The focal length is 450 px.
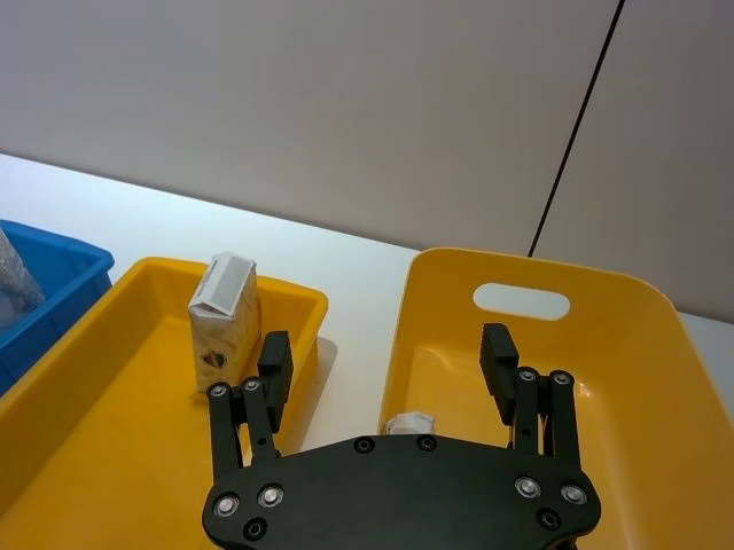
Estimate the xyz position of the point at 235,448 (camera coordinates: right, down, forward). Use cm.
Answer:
(-4.0, 5.3, 13.6)

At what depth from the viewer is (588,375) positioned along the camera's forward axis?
0.411 metres

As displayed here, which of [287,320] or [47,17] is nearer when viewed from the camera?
[287,320]

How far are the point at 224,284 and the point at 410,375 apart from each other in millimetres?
185

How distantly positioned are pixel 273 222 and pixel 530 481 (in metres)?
0.509

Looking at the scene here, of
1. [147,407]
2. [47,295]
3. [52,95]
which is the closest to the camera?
[147,407]

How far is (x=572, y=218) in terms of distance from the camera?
1.610 ft

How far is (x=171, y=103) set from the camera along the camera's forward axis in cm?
53.5

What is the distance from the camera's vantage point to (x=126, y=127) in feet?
1.886

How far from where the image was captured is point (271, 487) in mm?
113

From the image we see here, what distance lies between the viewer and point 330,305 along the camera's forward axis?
0.478 meters

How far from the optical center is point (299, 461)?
4.63 inches

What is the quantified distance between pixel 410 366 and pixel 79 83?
52.6cm

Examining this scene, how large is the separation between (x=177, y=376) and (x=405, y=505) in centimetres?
33.8

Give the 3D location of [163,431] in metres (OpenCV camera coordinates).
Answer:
(-0.162, 0.124, 0.354)

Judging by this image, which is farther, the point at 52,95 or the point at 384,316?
the point at 52,95

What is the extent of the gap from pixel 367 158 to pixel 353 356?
226mm

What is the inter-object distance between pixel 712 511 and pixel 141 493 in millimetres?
371

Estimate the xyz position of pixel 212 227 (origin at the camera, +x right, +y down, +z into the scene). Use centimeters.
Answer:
(-19.6, -5.9, 56.4)

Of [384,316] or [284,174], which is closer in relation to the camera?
[384,316]

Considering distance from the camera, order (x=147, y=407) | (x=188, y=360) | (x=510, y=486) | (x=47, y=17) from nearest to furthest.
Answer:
1. (x=510, y=486)
2. (x=147, y=407)
3. (x=188, y=360)
4. (x=47, y=17)

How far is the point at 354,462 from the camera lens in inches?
4.59

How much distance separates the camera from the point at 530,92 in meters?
0.420
